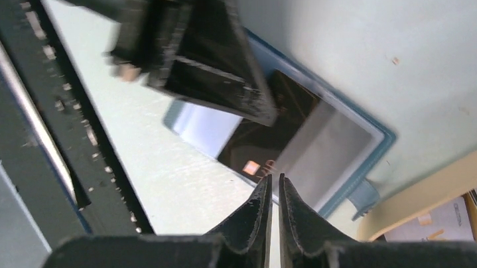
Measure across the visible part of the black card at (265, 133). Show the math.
Real size: about 8.5 cm
Opposite edges: (240, 173), (298, 84)
Size in pixels = sqrt((298 - 240)^2 + (173 - 84)^2) = 106 px
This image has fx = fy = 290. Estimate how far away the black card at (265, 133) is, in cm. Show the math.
Depth = focal length * real size / size in pixels = 290 * 8.5 / 106 = 23.3 cm
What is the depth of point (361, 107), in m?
0.208
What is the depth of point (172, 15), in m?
0.148
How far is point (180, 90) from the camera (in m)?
0.175
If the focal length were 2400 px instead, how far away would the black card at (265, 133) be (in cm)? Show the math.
Depth = focal length * real size / size in pixels = 2400 * 8.5 / 106 = 192.5 cm
